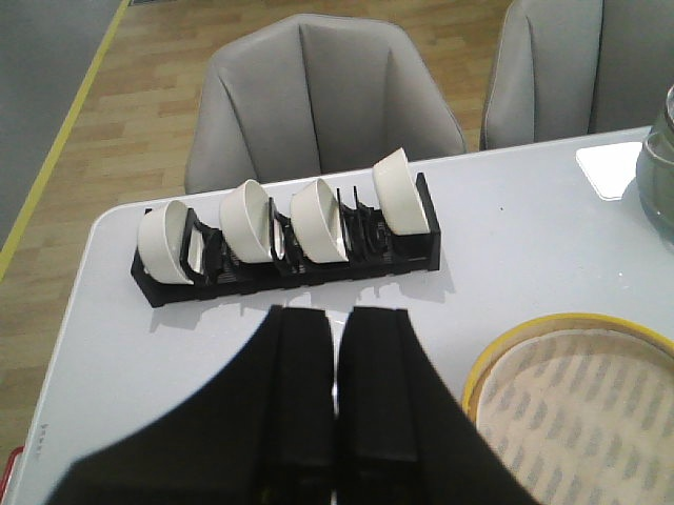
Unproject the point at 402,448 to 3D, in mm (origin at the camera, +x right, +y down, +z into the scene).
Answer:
(9, 31, 73)

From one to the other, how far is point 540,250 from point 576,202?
0.113m

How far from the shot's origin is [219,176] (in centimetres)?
87.8

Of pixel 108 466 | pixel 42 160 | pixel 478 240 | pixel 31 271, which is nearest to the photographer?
pixel 108 466

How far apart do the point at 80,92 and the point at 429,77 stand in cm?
241.1

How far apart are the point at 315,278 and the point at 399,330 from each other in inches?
23.53

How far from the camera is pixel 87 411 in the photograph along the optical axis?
0.617 m

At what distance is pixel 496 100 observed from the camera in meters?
0.892

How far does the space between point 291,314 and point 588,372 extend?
45.6 centimetres

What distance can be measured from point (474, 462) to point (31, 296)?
6.653 ft

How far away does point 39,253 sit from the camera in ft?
6.317

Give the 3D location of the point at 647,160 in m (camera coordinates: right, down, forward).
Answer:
(0.409, -0.091, 0.689)

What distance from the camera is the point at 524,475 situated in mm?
440

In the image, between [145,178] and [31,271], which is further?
[145,178]

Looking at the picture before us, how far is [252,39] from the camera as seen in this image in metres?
0.886

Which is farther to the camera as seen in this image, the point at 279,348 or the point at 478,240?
the point at 478,240

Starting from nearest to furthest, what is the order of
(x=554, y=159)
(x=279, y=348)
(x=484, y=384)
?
(x=279, y=348) < (x=484, y=384) < (x=554, y=159)

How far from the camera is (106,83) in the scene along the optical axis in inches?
107.97

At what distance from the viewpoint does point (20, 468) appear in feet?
1.901

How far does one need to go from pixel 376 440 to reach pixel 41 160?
8.521 feet

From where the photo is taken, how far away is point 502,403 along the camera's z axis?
1.563 feet

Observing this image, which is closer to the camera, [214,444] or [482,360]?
[214,444]

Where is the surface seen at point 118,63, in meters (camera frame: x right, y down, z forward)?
(-1.217, -0.919, 2.888)
